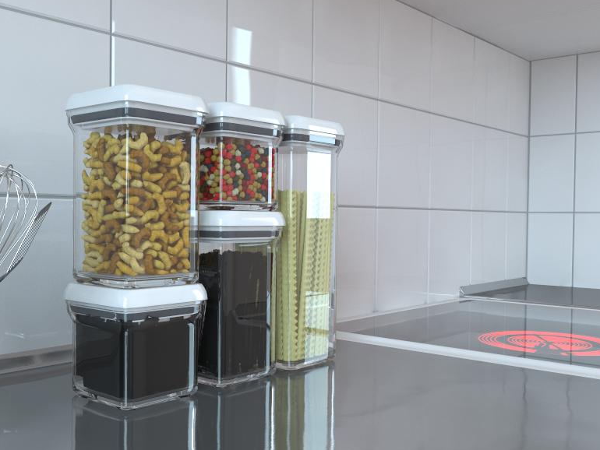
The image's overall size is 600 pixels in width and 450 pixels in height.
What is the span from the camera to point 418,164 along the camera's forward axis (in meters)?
1.32

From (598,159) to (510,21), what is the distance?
1.46 feet

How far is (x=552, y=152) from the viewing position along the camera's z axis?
5.61 feet

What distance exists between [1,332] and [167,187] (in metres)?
0.26

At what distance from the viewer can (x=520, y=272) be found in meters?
1.73

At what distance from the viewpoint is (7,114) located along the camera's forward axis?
67cm

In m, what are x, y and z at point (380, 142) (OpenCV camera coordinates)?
(0.14, -0.14, 1.22)

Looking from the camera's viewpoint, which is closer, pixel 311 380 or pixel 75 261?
pixel 75 261

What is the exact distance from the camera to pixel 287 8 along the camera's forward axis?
1.01 m

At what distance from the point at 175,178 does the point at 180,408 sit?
0.62 ft

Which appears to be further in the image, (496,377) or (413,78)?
(413,78)

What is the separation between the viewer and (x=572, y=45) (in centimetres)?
160

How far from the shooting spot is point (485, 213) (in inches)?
61.4

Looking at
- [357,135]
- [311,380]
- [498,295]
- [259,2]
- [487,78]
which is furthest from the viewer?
[487,78]

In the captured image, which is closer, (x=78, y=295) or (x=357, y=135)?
(x=78, y=295)

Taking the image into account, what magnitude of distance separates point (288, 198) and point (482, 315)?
0.58m

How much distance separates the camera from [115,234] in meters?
0.55

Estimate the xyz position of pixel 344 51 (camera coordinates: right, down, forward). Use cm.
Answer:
(7, -28, 113)

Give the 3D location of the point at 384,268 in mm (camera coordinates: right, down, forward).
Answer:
(149, 78, 1235)

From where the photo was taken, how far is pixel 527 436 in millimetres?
511

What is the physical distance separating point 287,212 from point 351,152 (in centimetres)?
47

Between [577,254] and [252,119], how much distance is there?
1258 millimetres

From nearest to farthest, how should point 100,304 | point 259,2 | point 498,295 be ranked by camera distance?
point 100,304, point 259,2, point 498,295
